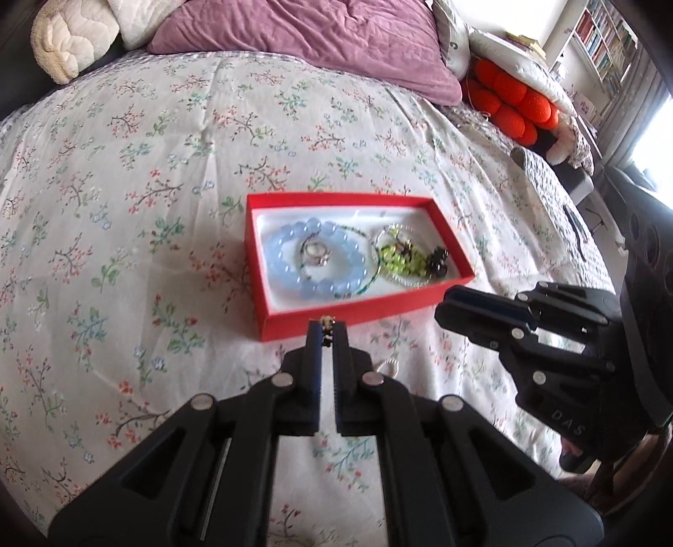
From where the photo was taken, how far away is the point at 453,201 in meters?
0.341

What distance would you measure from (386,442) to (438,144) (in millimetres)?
453

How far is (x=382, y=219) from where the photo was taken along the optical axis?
225 mm

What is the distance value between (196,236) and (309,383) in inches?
6.81

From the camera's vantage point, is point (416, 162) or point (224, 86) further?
point (416, 162)

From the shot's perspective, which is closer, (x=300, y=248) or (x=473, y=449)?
(x=473, y=449)

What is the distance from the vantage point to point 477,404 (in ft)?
0.625

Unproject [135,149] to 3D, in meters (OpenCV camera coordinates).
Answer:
(-0.218, -0.133, 0.216)

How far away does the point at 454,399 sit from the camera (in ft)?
0.212

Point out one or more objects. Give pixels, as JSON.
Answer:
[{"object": "red box", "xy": [336, 314]}, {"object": "blue bracelet", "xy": [315, 261]}]

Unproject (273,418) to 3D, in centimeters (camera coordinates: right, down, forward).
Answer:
(-1.5, 4.4, 6.3)

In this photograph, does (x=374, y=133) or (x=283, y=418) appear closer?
(x=283, y=418)

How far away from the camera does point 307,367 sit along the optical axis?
0.086 meters

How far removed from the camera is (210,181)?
227 mm

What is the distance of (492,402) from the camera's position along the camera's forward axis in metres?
0.195

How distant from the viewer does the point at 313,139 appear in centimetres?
29.9

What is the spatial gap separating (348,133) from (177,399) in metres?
0.355

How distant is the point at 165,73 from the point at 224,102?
0.491ft
